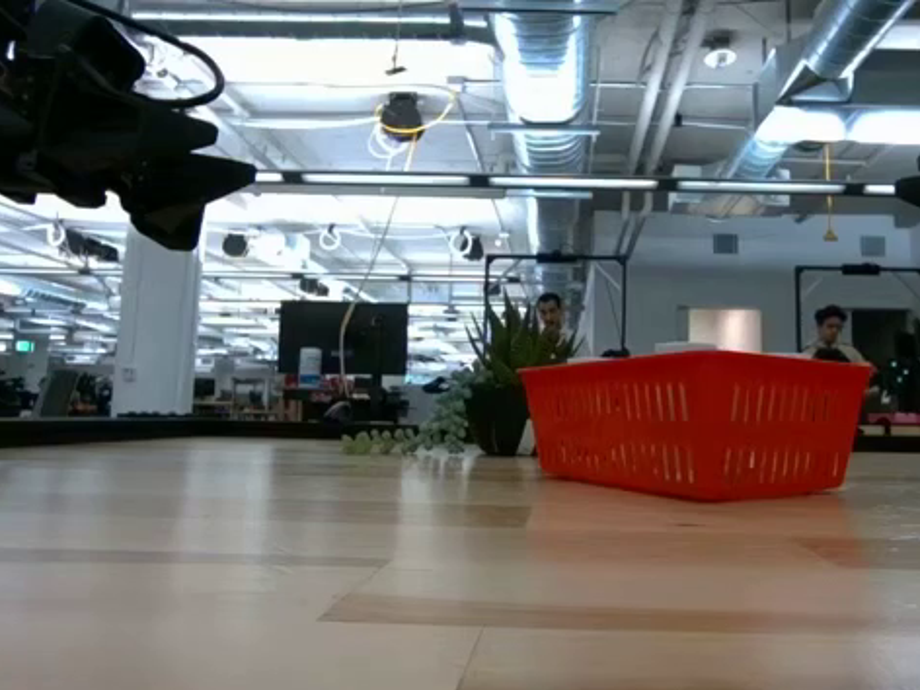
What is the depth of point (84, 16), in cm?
36.5
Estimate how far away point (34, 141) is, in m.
0.31
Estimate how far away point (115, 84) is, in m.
0.40
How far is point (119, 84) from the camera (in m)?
0.40
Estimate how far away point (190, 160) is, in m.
0.40
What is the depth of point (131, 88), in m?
0.41
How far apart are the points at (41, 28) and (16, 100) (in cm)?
8.1
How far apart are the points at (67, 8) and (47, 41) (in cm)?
2.4
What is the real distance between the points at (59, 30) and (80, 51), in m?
0.01
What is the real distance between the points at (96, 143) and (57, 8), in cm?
10.9
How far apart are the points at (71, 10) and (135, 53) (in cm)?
3.8
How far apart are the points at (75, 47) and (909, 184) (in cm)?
51.8
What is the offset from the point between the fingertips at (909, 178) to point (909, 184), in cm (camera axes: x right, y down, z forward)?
0.9, -0.1, 1.6
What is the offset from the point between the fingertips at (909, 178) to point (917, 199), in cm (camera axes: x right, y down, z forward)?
1.3, 1.0, 1.4
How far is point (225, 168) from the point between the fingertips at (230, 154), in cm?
2.5
